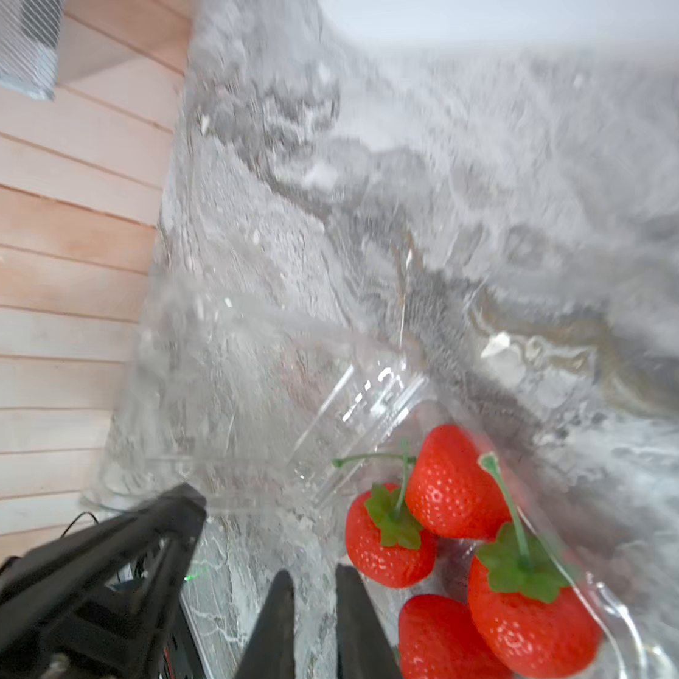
Distance of the red strawberry at (458, 505) from the lens?

As far as I can tell, the red strawberry at (458, 505) is 15 centimeters from the camera.

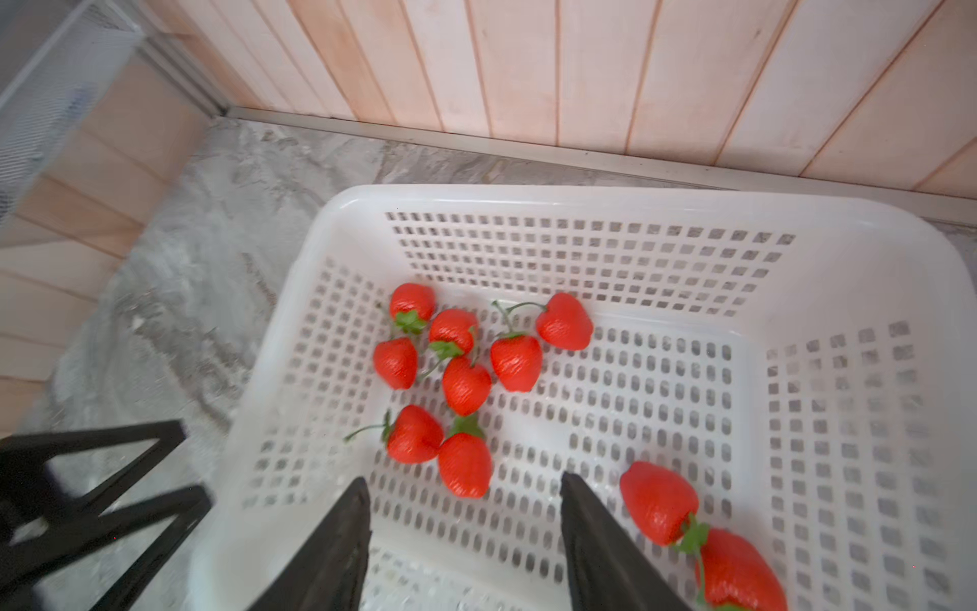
Distance of the white basket from the lens?

As far as I can tell, the white basket is 23 centimeters from the camera.

